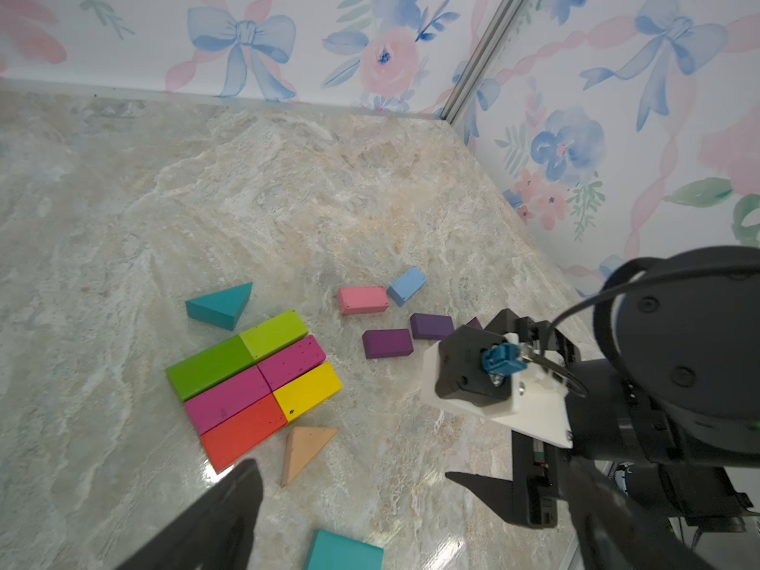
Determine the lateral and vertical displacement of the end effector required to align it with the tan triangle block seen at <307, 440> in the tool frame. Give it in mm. Move 93mm left and 144mm down.
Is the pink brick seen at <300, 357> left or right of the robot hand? Confirmed: left.
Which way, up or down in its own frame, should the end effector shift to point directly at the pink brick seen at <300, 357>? Move down.
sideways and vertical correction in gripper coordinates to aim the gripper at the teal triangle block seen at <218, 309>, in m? The gripper should go 0.18m left and 0.06m down.
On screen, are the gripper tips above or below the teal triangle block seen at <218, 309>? The gripper tips appear below the teal triangle block seen at <218, 309> in the photo.
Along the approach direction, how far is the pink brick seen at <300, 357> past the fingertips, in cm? The pink brick seen at <300, 357>: 20cm.
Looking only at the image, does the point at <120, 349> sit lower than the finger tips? No.
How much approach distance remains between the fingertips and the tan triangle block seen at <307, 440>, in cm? 13cm in the pointing direction.
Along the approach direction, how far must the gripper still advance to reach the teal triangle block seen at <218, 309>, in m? About 0.19m, forward only.
